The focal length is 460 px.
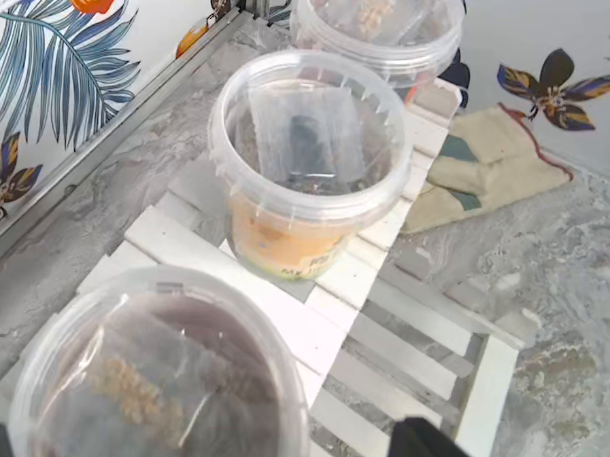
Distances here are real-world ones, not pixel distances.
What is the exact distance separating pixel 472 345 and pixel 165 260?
250mm

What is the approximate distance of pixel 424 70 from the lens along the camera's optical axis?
0.192m

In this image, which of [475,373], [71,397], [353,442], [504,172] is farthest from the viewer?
[504,172]

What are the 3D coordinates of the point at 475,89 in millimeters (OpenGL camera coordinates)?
(240, 196, -735)

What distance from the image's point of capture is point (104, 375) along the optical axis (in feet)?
0.533

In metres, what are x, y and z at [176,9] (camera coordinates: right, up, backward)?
(-0.183, 0.294, -0.609)

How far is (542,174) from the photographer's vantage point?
2.107ft

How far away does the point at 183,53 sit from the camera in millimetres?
654

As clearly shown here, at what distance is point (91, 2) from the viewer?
45.3 centimetres

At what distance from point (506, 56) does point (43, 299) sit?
659 millimetres

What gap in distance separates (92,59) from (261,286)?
0.442 metres

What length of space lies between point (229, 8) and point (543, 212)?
536 millimetres

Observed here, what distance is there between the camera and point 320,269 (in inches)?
7.67

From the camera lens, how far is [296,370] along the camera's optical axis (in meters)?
0.180

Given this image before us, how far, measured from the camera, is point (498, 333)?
14.23 inches

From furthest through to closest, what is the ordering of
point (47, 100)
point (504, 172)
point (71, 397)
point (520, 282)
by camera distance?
point (504, 172) > point (520, 282) > point (47, 100) > point (71, 397)

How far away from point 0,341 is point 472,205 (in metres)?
0.542

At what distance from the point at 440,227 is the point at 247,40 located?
384 mm

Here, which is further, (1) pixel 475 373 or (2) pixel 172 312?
(1) pixel 475 373

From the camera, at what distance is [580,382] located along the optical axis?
0.521 m

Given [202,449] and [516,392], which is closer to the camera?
[202,449]

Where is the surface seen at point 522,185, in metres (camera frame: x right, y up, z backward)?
(0.253, 0.053, -0.628)

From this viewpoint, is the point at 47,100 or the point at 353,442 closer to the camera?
the point at 353,442
